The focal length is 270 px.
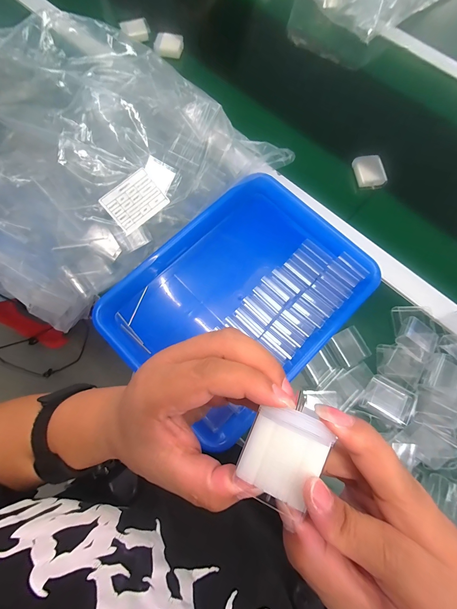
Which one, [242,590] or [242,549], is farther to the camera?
[242,549]

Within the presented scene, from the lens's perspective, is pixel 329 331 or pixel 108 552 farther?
pixel 329 331

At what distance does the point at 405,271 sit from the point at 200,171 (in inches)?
12.62

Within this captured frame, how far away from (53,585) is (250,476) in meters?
0.14

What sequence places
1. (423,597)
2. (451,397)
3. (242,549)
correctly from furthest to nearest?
(451,397), (242,549), (423,597)

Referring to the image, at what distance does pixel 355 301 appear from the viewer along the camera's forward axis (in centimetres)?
36.0

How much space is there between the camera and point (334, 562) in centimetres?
13.6

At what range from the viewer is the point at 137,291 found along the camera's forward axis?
14.85 inches

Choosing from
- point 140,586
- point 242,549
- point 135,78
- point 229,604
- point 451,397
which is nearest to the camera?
point 140,586

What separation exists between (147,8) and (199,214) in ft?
3.85

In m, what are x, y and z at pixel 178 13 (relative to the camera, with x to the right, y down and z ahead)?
(-0.182, -1.059, 0.982)

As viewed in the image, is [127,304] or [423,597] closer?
[423,597]

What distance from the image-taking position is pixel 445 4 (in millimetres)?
562

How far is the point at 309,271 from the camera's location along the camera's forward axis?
1.142ft

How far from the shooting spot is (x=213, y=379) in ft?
0.47

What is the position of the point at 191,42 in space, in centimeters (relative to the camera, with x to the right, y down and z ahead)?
(-14.3, -102.3, 105.6)

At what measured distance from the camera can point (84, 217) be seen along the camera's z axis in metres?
0.31

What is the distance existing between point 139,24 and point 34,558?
779 millimetres

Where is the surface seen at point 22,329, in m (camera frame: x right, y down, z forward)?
(-0.661, 0.080, 0.867)

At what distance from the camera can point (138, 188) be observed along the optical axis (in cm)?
32.7

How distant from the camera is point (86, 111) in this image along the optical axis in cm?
35.5

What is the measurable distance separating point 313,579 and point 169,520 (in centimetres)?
16.2

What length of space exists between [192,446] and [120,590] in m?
0.10
